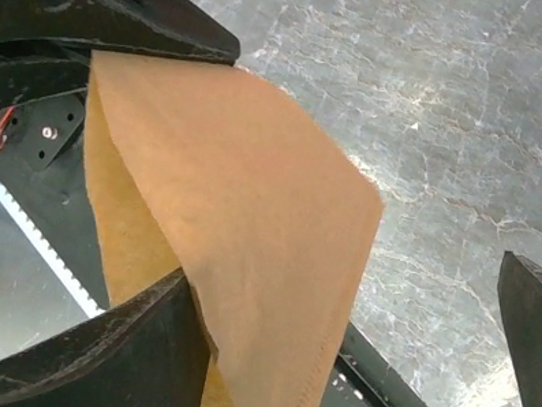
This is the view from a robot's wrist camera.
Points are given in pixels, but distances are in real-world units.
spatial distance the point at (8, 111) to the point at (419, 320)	36.9 cm
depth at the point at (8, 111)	51.4 cm
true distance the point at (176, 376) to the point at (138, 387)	2.0 cm
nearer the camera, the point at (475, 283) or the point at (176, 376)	the point at (176, 376)
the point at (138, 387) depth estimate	10.0 cm
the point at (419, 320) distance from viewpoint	37.4 cm
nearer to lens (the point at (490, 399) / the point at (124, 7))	the point at (124, 7)
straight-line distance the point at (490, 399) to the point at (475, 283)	7.3 cm
